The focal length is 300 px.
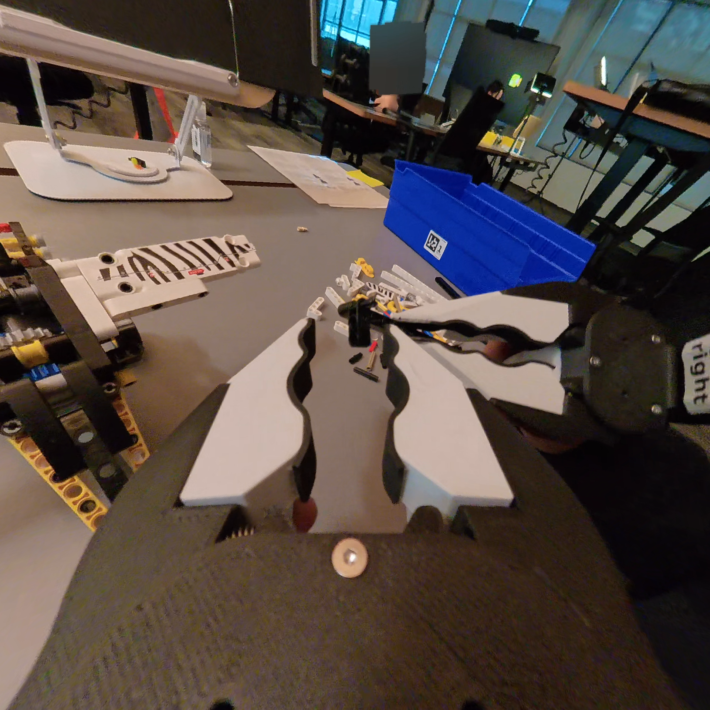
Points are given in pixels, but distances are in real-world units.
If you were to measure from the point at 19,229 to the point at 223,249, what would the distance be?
98 millimetres

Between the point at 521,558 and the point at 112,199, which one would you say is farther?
the point at 112,199

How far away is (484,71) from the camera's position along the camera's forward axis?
4.781 m

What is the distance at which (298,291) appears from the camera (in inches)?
13.24

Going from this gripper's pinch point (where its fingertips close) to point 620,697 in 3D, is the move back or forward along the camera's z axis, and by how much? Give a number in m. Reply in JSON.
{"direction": "back", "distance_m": 0.115}

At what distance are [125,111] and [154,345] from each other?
140.30 inches

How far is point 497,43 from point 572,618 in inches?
273.15

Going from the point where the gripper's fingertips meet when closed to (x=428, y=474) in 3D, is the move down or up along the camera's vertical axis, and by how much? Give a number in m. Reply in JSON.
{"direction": "down", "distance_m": 0.042}

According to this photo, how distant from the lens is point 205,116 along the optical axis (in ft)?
1.540

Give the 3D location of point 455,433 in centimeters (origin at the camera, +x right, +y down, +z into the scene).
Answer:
(2.6, 2.1, 7.8)

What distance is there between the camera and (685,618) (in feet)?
0.610

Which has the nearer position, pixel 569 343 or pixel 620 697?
pixel 620 697

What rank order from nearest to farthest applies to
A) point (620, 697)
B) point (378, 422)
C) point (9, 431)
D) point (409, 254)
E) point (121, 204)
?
1. point (620, 697)
2. point (9, 431)
3. point (378, 422)
4. point (121, 204)
5. point (409, 254)

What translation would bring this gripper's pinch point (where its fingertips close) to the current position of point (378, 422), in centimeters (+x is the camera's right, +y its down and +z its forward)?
(1.9, 6.9, 9.0)

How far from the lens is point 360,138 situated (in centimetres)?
240.1

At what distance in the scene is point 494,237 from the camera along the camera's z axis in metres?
0.386

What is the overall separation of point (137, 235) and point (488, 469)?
0.400 meters

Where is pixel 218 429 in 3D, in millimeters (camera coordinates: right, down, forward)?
(-36, 20, 78)

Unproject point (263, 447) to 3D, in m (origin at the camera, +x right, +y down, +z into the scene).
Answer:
(-0.023, 0.023, 0.074)

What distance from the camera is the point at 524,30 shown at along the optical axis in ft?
14.199

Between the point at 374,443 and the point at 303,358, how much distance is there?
0.142 metres

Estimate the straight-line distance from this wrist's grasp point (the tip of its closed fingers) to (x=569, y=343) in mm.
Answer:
129

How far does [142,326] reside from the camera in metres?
0.241

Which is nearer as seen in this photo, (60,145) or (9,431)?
(9,431)

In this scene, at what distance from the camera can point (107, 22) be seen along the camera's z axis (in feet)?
0.882

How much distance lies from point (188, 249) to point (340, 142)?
9.139 ft

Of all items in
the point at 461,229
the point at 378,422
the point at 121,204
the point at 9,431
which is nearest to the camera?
the point at 9,431
